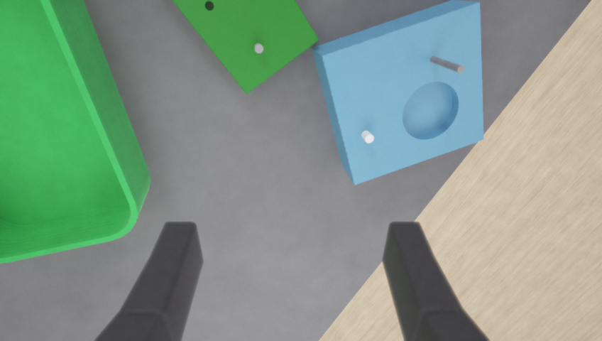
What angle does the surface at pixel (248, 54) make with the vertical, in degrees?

90

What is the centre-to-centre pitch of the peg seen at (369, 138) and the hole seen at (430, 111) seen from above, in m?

0.059

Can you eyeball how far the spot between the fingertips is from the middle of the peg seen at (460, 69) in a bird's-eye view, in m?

0.142

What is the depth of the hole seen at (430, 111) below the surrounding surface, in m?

0.010

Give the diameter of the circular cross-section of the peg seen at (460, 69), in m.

0.005

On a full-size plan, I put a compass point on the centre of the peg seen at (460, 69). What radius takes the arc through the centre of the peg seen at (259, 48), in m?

0.135

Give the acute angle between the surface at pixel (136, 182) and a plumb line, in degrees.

0

